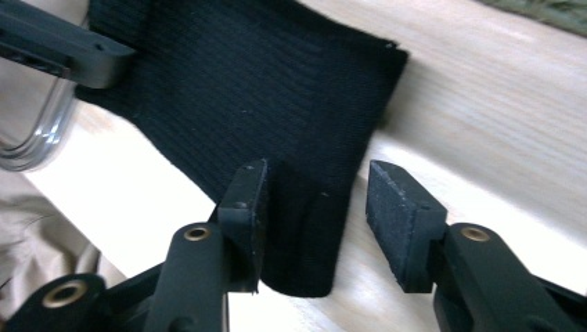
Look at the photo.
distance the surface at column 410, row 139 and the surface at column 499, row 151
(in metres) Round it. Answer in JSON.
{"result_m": 0.03}
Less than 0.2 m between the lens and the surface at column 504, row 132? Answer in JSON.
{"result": true}
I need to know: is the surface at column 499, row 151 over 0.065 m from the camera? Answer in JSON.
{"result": true}
